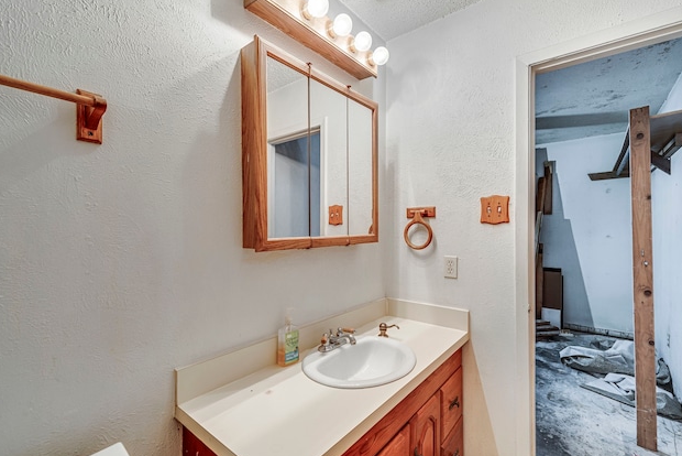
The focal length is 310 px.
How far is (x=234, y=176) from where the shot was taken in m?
1.05

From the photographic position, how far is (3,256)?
25.3 inches

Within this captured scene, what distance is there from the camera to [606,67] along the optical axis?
2116 millimetres

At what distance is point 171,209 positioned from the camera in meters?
0.90

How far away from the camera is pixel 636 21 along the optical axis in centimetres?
117

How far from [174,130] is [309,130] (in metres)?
0.51

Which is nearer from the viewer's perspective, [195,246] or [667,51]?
[195,246]

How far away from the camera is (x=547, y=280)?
4.02 m

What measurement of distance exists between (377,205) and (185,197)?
942mm

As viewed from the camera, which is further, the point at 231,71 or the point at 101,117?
the point at 231,71

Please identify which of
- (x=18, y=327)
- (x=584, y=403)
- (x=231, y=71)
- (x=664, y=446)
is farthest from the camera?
(x=584, y=403)

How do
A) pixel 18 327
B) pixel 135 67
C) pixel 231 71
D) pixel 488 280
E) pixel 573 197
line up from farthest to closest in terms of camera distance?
pixel 573 197 > pixel 488 280 > pixel 231 71 > pixel 135 67 > pixel 18 327

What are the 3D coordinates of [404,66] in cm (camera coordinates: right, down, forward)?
(35, -89, 173)

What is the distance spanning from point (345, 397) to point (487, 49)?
1.60 metres

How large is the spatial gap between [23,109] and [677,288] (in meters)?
3.37

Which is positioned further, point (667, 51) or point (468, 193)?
point (667, 51)

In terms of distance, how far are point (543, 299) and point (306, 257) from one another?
3.91 meters

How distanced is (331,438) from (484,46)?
170 cm

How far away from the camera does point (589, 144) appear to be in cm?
379

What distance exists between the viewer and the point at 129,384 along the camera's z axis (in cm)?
81

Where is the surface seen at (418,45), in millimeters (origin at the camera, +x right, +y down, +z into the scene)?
(414, -973, 1685)

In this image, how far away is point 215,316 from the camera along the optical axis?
100cm

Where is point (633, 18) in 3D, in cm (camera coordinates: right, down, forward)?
(108, -78, 118)
